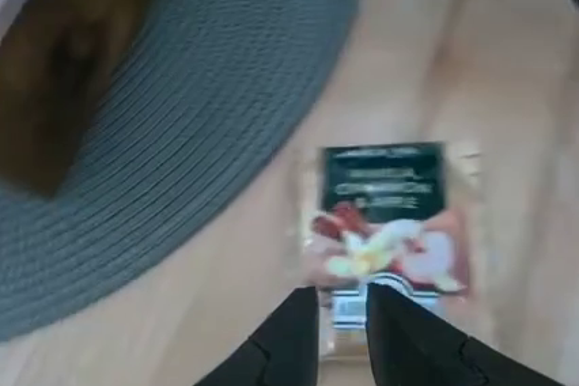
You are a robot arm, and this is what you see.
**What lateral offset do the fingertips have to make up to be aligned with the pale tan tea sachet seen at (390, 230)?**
About 0.022 m right, I think.

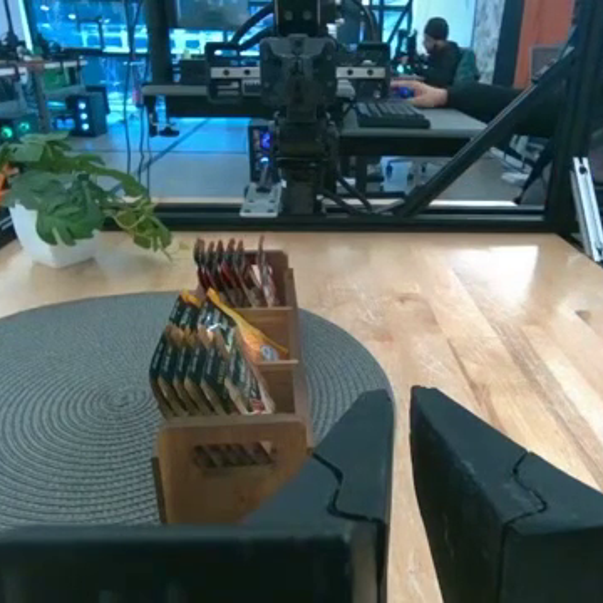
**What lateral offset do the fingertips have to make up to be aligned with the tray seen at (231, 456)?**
About 0.064 m left, I think.

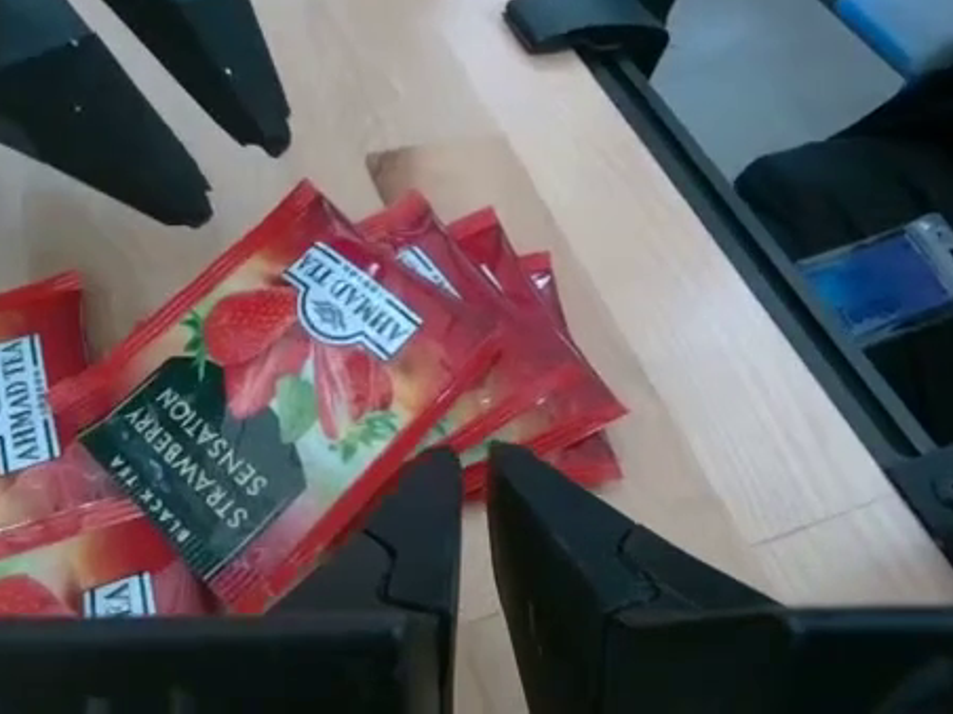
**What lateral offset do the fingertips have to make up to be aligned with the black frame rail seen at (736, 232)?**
About 0.091 m right, I think.

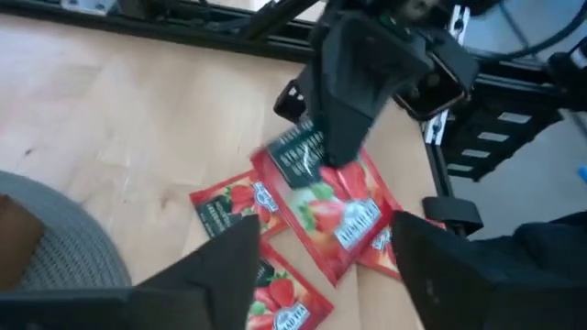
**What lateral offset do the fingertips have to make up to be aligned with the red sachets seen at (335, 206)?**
About 0.009 m right, I think.

